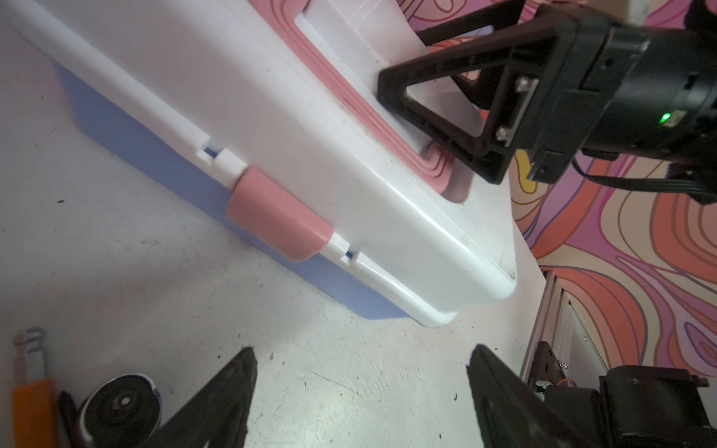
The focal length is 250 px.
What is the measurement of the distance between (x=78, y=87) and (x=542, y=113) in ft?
0.677

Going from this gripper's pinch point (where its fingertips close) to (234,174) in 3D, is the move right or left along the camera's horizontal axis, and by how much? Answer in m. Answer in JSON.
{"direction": "left", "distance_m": 0.057}

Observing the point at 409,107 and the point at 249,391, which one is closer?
the point at 249,391

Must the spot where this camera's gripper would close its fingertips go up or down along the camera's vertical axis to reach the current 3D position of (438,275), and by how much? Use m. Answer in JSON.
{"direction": "up", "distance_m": 0.023}

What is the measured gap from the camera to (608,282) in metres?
0.486

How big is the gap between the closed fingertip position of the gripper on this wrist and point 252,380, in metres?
0.041

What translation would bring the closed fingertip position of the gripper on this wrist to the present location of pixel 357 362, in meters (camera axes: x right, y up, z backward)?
(-0.002, -0.057, -0.109)

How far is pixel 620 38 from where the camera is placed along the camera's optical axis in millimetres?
92

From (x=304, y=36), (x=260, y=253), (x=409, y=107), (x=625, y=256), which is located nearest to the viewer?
(x=304, y=36)

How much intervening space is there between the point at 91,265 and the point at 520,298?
1.656 ft

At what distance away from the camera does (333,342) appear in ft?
0.646

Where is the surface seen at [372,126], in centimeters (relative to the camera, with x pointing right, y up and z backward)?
(0.5, 4.1, -11.7)

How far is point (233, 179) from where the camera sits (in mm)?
115

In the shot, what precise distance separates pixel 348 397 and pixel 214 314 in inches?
4.45

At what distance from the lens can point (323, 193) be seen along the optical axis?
116mm

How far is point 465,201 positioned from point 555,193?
495 millimetres

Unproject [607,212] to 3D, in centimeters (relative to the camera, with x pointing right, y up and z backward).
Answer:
(45.2, 1.2, -45.8)

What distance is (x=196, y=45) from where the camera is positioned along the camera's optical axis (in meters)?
0.086

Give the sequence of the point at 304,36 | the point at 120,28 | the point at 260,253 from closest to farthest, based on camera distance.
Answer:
the point at 120,28 → the point at 304,36 → the point at 260,253

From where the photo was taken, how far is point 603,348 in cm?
52.5

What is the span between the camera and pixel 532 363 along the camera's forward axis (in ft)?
1.211

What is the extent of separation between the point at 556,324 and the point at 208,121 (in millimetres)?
592

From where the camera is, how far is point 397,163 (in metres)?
0.115

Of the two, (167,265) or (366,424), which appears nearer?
(167,265)

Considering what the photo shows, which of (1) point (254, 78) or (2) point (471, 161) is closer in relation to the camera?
(1) point (254, 78)

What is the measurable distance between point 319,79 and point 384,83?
43mm

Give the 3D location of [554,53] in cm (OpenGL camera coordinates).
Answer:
(7.3, 5.9, -9.4)
